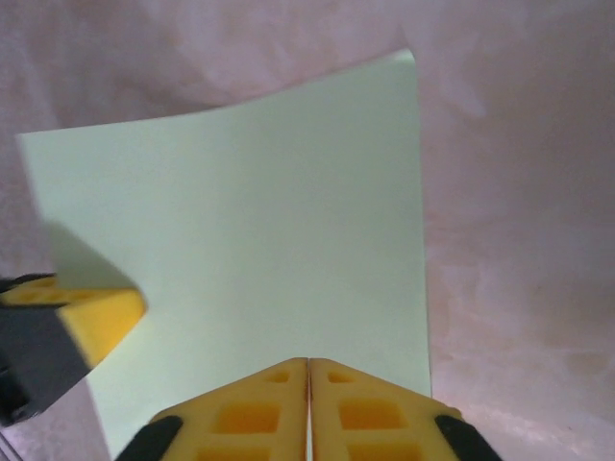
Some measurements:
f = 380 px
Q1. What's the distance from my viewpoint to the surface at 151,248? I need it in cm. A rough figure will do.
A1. 20 centimetres

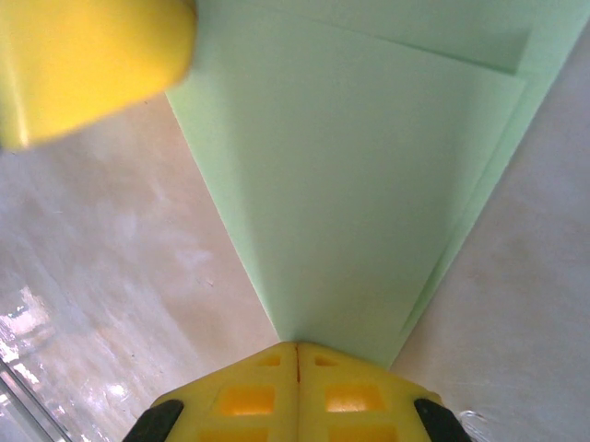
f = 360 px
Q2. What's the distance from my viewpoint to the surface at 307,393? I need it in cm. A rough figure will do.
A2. 7 centimetres

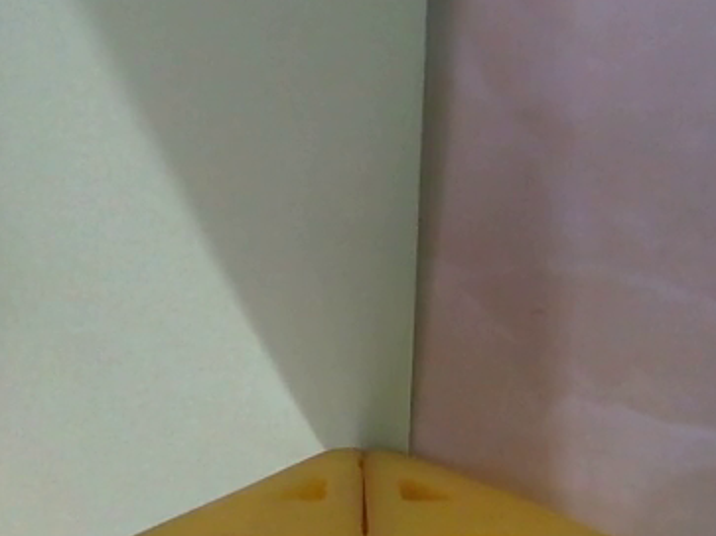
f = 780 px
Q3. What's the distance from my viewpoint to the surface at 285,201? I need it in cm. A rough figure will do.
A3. 9 centimetres

